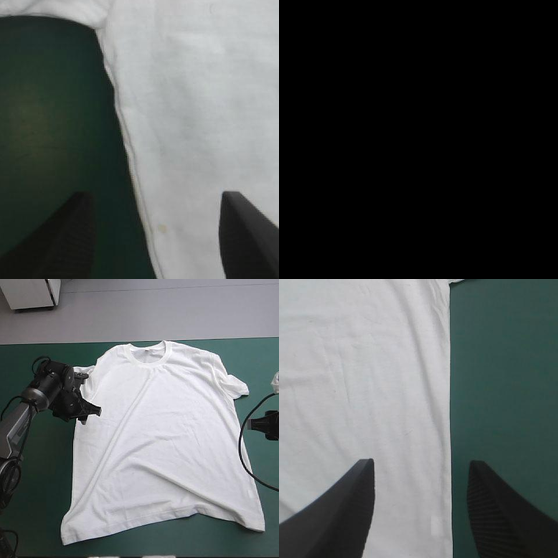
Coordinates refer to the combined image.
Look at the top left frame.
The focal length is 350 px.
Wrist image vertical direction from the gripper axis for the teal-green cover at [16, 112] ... up
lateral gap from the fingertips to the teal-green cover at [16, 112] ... 6.7 centimeters to the left
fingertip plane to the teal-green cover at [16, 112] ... 6.0 centimeters
